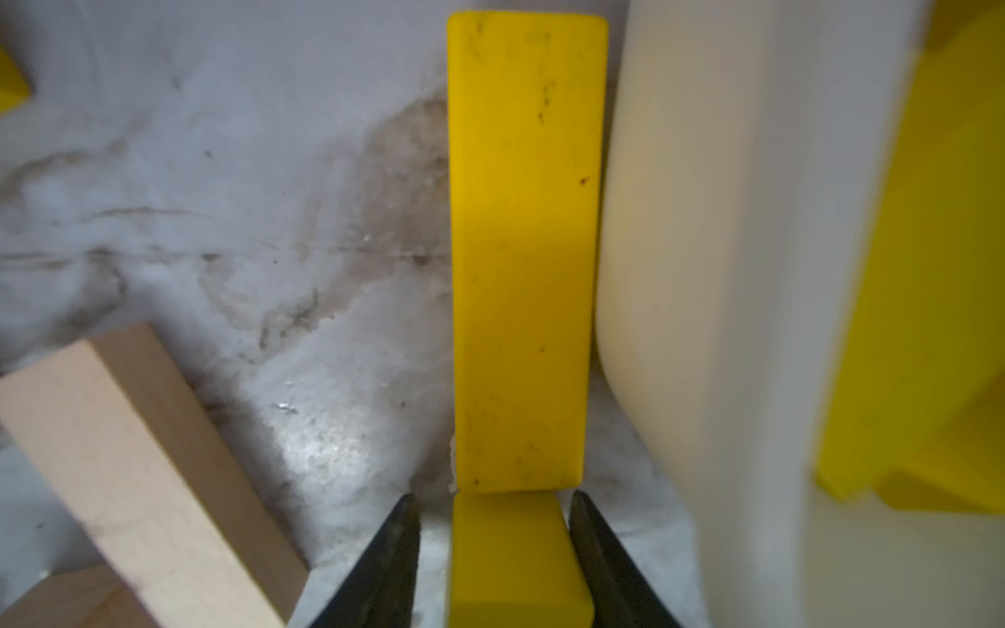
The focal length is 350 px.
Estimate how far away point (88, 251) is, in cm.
7.8
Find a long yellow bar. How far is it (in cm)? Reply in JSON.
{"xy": [525, 244], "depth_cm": 7.0}
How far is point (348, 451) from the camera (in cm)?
9.2
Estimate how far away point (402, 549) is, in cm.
7.7
